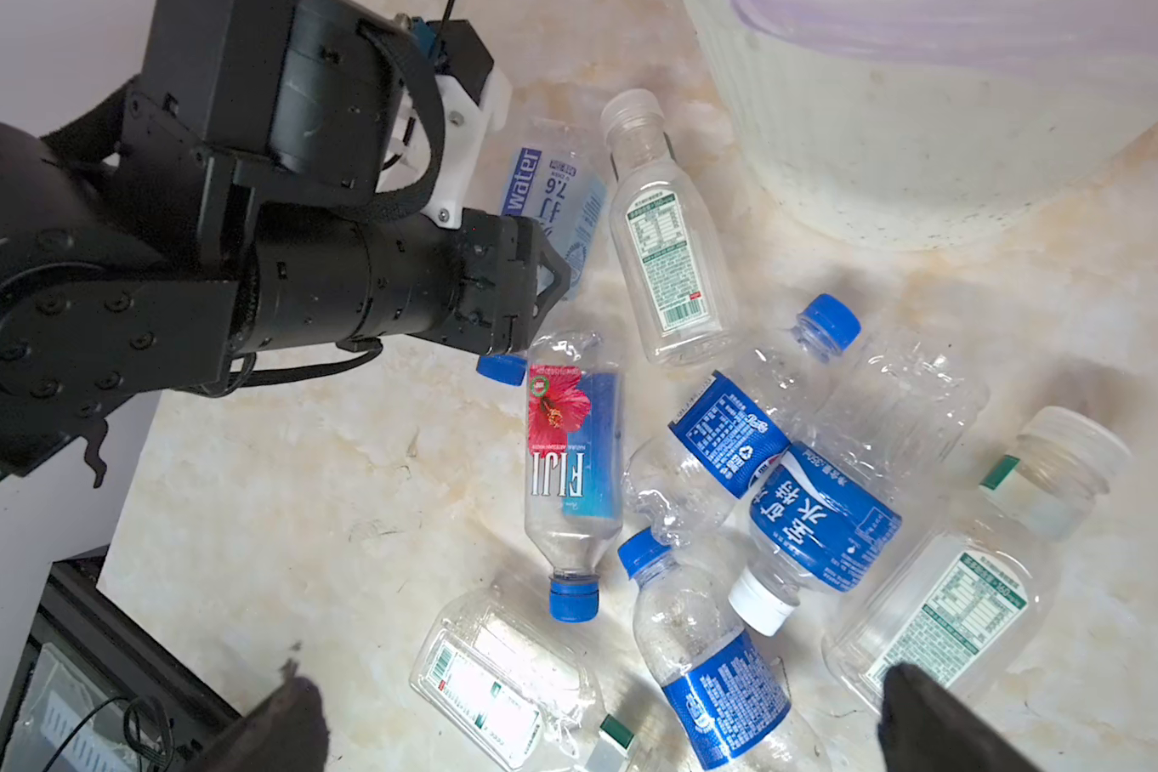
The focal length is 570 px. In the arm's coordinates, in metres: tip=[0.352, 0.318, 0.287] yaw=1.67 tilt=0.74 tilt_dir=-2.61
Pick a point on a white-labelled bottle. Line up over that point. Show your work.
White-labelled bottle: at (661, 243)
Spot straight below the gripper: (755, 546)
Gap right in the picture ≈ -0.035 m
Gap up in the picture ≈ 0.160 m
Picture right, in the arm's axes = (cos(yaw), sin(yaw)) = (cos(1.67), sin(1.67)) = (-0.099, 0.995)
Picture up, in the arm's axes = (-sin(yaw), cos(yaw)) = (-0.995, -0.099)
Move = gap right × picture right + gap up × picture up = -0.035 × (-0.099, 0.995) + 0.160 × (-0.995, -0.099) = (-0.156, -0.051) m
Target = tip + move = (0.352, 0.318) + (-0.156, -0.051) = (0.196, 0.267) m
Distance to move = √((-0.156)² + (-0.051)²) = 0.164 m
Lined up before moving (within 0.02 m)? 0.164 ≥ 0.02, so no
